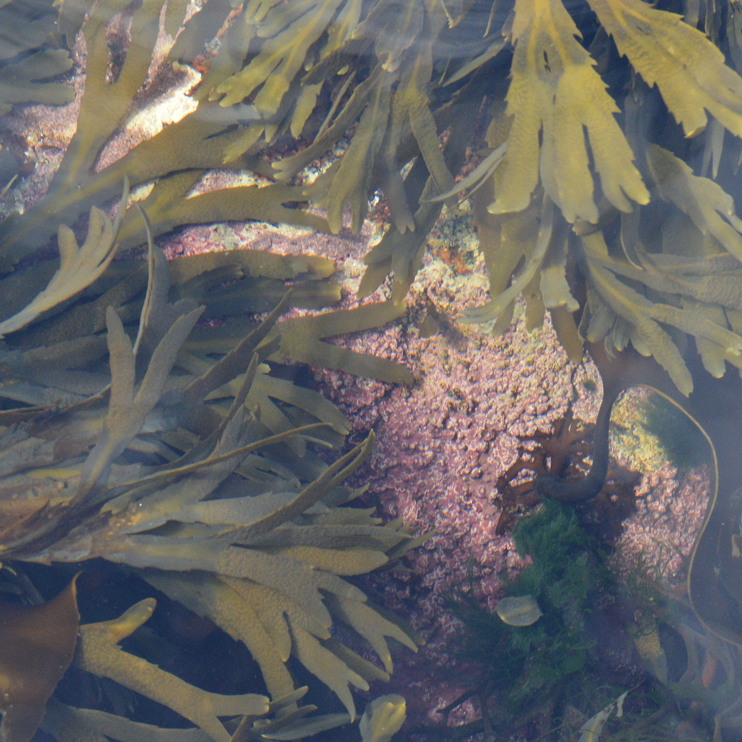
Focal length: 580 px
> So how long's the small shell on rock?
0.022 meters
